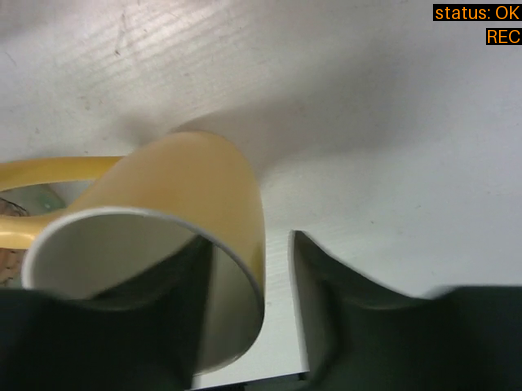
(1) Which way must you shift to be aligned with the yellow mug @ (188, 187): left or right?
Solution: left
